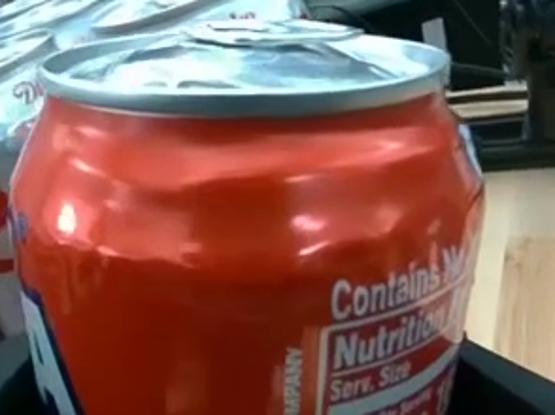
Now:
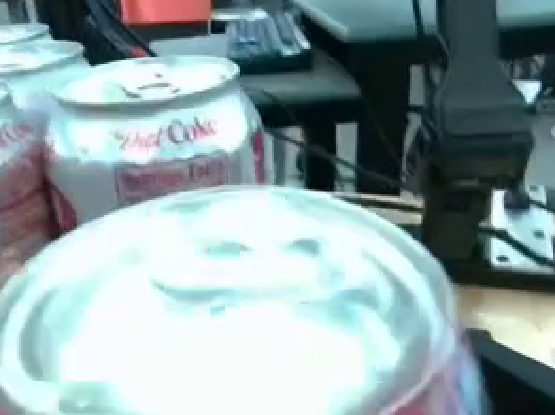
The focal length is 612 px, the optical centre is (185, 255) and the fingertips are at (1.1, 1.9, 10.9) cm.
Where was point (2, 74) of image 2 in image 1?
[45, 24]
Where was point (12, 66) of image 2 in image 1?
[55, 16]
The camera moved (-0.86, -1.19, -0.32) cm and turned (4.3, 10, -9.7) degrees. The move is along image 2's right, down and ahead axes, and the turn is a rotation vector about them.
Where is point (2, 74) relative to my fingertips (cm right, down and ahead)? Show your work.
In image 1: (45, 24)
Lens distortion: small
Corrected for the turn = (45, 24) rotated by (-4.3, -10, 9.7) degrees = (-28, 35)
Disparity in y = 35 - 74 = -39 px
Pixels from centre = 35 - 255 = -220 px
Depth = (focal length · move down - pixels from centre · move ahead) / disparity = (612 · (-1.19) - (-220) · (-0.32)) / (-39) = (-728.28 - 70.4) / (-39) = -798.68 / (-39) = 20.5 cm
Right of the camera = (x - centre x) · depth / focal length = (2 - 185) · 20.5 / 612 = -6.1 cm
Down from the camera = (y - centre y) · depth / focal length = (74 - 255) · 20.5 / 612 = -6.1 cm
Offset = (right, down, depth) - fingertips = (-6.1, -6.1, 20.5) - (1.1, 1.9, 10.9) = (-7.2, -8.0, 9.6) cm
Between the fingers? no
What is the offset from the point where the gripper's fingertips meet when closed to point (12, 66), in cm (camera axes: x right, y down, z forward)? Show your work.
In image 1: (55, 16)
Lens distortion: small
Corrected for the turn = (55, 16) rotated by (-4.3, -10, 9.7) degrees = (-16, 30)
Disparity in y = 30 - 66 = -36 px
Pixels from centre = 30 - 255 = -225 px
Depth = (focal length · move down - pixels from centre · move ahead) / disparity = (612 · (-1.19) - (-225) · (-0.32)) / (-36) = (-728.28 - 72) / (-36) = -800.28 / (-36) = 22.2 cm
Right of the camera = (x - centre x) · depth / focal length = (12 - 185) · 22.2 / 612 = -6.3 cm
Down from the camera = (y - centre y) · depth / focal length = (66 - 255) · 22.2 / 612 = -6.9 cm
Offset = (right, down, depth) - fingertips = (-6.3, -6.9, 22.2) - (1.1, 1.9, 10.9) = (-7.4, -8.8, 11.3) cm
Between the fingers? no
